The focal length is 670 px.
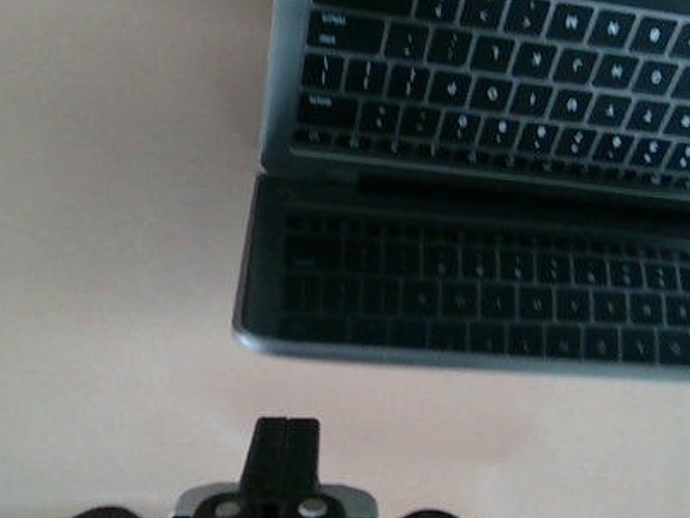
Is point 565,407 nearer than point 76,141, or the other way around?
point 76,141

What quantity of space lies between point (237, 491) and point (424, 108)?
0.209 metres

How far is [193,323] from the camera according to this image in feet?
1.239

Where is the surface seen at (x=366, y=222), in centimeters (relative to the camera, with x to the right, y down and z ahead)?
(0.9, -1.7, 29.5)

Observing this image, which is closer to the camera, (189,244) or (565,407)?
(189,244)

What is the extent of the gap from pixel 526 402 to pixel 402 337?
225mm

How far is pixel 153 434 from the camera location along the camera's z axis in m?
0.436

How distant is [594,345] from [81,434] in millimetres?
329

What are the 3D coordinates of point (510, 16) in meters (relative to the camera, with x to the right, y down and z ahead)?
(0.069, -0.101, 0.270)

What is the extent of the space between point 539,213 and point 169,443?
0.280 m

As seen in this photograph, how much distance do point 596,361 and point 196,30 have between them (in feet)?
0.679

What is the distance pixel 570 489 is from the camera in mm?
498

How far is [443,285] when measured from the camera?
0.267 metres

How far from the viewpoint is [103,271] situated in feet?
1.153

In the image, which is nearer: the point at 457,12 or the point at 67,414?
the point at 457,12

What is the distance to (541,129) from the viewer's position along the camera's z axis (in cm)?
30.6

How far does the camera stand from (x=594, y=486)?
1.628 feet

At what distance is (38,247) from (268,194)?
13.2cm

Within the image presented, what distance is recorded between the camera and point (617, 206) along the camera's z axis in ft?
1.108

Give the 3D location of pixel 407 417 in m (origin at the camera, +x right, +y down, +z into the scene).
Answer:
(0.040, 0.101, 0.438)

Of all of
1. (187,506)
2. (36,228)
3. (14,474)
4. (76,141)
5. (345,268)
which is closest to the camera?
(187,506)

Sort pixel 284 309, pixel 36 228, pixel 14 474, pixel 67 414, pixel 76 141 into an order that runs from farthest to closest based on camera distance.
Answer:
pixel 14 474, pixel 67 414, pixel 36 228, pixel 76 141, pixel 284 309

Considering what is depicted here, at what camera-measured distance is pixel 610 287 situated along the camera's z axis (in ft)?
0.934
